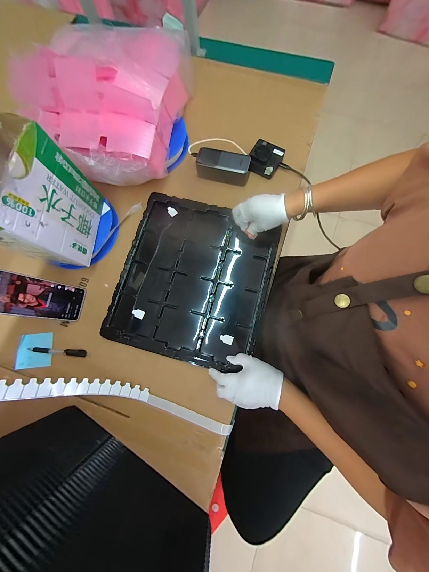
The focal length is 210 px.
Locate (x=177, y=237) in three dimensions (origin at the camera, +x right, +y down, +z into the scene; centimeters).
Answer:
(-8.9, -11.9, 50.4)

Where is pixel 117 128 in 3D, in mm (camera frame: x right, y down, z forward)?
(-199, -324, 426)

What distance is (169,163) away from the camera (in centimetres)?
52.9

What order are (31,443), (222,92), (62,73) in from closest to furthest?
(31,443) < (62,73) < (222,92)

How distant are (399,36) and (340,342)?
110.72 inches

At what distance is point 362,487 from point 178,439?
0.319 m

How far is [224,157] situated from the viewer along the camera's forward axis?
19.66 inches

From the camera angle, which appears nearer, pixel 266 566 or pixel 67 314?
pixel 67 314

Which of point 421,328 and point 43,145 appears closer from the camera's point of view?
point 421,328

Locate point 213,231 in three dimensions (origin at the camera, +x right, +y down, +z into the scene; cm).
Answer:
(-0.2, -13.4, 50.5)

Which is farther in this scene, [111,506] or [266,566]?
[266,566]

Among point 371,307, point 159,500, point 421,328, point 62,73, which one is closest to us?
point 421,328

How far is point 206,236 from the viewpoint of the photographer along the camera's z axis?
1.656ft

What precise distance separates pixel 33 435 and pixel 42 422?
1.28 inches

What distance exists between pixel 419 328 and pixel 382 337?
3.3 centimetres

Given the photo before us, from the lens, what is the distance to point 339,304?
24.9 centimetres

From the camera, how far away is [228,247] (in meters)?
0.489

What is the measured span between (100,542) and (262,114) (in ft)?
3.321

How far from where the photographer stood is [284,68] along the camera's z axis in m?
0.612

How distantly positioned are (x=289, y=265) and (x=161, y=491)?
63.2 cm

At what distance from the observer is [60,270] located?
20.04 inches

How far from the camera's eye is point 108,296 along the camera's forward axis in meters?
0.482

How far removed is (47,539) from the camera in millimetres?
286
